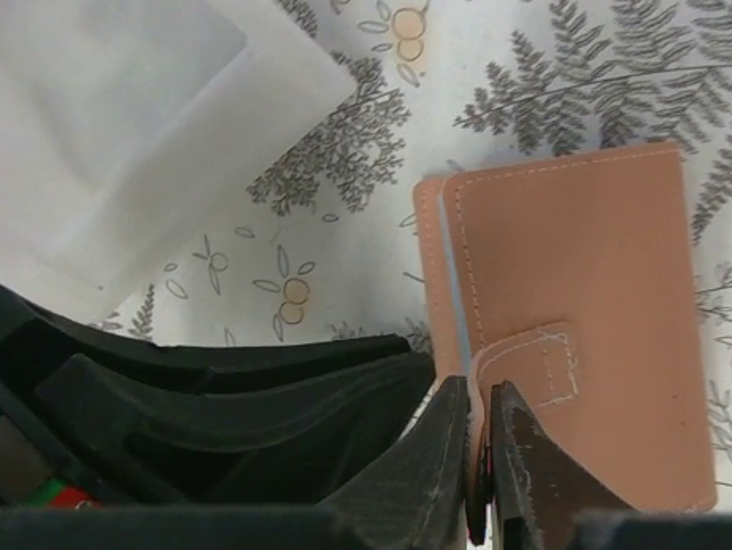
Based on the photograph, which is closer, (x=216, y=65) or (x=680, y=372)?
(x=680, y=372)

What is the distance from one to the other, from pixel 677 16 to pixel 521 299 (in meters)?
0.100

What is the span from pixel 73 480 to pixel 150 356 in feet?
0.181

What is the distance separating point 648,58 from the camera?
0.195m

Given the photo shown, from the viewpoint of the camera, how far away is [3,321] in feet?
0.476

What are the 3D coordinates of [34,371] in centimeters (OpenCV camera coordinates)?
(-6.2, 1.9, 14.2)

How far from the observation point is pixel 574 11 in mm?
203

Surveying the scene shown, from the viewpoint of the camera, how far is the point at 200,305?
26.2cm

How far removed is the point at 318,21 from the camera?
0.235m

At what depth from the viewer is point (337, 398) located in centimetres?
17.9

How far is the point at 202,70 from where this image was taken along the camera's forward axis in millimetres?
253

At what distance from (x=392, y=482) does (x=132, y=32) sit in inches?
8.80

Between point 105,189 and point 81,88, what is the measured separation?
7.5 centimetres

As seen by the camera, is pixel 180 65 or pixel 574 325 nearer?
pixel 574 325

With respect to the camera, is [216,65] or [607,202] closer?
[607,202]

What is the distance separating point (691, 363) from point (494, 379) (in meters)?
0.063

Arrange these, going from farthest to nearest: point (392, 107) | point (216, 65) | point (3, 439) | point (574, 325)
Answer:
point (216, 65) > point (392, 107) > point (574, 325) > point (3, 439)

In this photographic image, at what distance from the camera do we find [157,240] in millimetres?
228

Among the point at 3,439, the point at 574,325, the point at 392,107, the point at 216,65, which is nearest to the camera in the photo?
the point at 3,439

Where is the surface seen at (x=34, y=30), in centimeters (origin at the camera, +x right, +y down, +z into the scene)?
(-11.9, -8.8, 27.8)

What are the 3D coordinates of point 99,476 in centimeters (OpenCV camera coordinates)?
(-4.3, 3.3, 12.0)

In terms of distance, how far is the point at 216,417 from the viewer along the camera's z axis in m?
0.148
